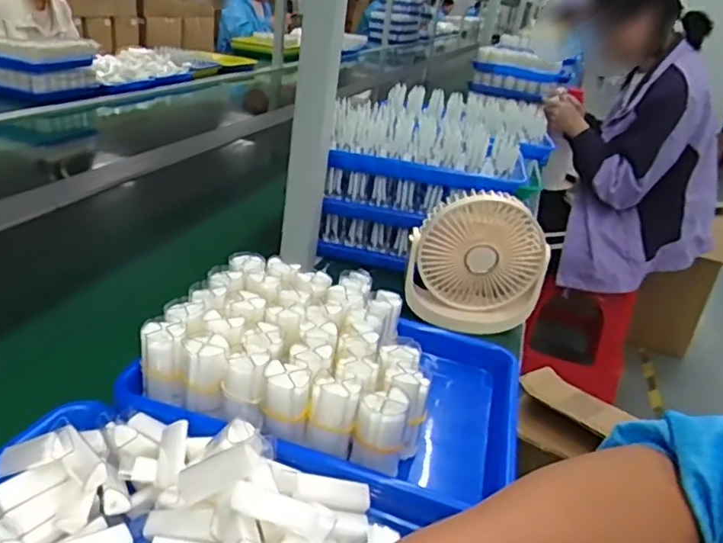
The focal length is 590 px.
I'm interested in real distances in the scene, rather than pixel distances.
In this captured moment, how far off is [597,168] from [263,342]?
1.23 metres

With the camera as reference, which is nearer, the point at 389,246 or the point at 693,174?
the point at 389,246

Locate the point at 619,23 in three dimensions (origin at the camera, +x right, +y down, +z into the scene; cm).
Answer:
(59.5, -57.4, 141.6)

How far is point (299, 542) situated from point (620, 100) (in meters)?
1.38

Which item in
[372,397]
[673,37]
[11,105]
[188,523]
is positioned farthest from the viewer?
[11,105]

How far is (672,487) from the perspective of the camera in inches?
11.40

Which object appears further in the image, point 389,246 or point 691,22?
point 691,22

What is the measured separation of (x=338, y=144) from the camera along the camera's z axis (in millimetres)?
814

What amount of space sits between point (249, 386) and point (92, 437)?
0.12 metres

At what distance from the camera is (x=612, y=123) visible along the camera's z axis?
145.7cm

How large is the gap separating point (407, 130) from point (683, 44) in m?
0.82

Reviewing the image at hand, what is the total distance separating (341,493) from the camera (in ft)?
1.37

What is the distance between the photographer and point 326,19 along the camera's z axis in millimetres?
666

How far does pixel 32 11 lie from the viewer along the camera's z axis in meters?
1.85

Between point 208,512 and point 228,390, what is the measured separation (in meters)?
0.10

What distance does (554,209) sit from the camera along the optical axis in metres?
1.71

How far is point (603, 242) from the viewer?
63.33 inches

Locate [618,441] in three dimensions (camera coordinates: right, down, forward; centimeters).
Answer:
(15.0, 10.0, 36.0)

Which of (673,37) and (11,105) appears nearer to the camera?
(673,37)

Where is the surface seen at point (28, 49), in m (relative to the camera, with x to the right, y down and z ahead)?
(-0.850, -0.566, 1.452)

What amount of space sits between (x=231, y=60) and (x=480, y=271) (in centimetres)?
190.2

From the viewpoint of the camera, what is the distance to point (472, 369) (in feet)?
2.08

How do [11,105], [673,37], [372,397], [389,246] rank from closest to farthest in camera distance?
[372,397], [389,246], [673,37], [11,105]
